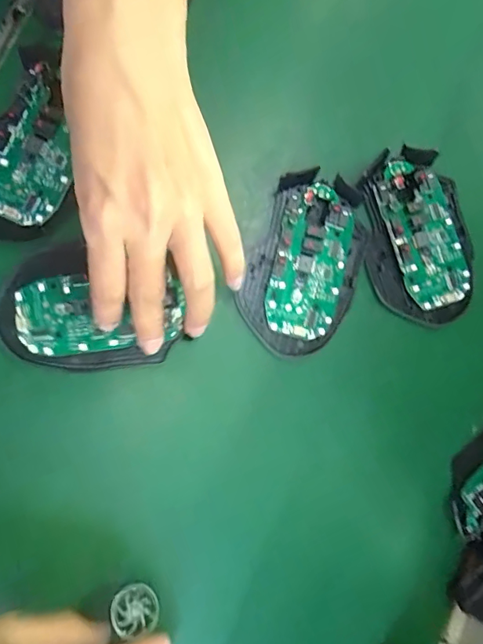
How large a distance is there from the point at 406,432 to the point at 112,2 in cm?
29.8

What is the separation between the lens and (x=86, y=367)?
0.874 feet

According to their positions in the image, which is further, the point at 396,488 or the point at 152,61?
the point at 396,488

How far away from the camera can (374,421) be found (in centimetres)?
32.5

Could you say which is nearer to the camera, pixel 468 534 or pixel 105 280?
pixel 105 280

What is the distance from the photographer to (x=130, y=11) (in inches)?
7.14

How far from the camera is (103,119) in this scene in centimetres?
18.7

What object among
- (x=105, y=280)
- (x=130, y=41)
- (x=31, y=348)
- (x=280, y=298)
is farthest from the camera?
(x=280, y=298)

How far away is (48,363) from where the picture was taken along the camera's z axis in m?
0.261

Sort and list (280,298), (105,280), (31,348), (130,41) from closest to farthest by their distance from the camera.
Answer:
(130,41), (105,280), (31,348), (280,298)

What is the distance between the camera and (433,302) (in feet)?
0.971

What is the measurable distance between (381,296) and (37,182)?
0.225 m

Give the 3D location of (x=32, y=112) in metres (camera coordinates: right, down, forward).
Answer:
(-0.126, -0.126, 0.270)

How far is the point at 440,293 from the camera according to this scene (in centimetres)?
29.6

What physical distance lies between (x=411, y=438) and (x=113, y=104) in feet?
0.899

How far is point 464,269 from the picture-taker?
0.980ft

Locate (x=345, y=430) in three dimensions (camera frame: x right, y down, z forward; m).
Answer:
(0.077, 0.080, 0.330)

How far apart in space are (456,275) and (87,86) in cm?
24.5

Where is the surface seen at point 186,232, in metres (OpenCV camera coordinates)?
(-0.025, -0.041, 0.207)

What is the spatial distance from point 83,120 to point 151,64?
37 mm

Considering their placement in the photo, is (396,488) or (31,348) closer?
(31,348)

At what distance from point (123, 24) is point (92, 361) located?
0.565 ft

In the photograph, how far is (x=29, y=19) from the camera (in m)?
0.286
